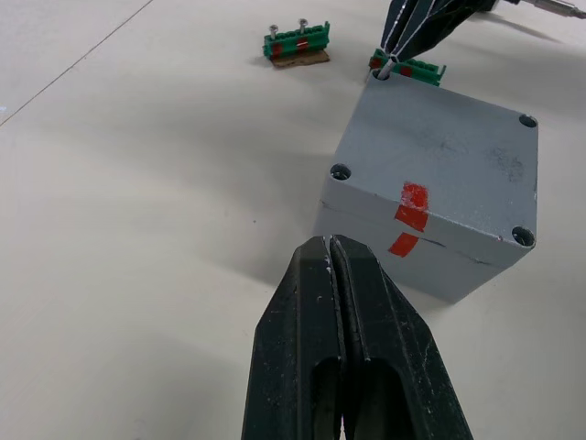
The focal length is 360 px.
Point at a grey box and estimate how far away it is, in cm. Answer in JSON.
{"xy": [419, 141], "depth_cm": 14.7}
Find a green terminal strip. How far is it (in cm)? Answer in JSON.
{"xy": [291, 43], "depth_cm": 25.0}
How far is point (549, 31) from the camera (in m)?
0.313
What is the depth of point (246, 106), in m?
0.230
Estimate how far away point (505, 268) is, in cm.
13.3
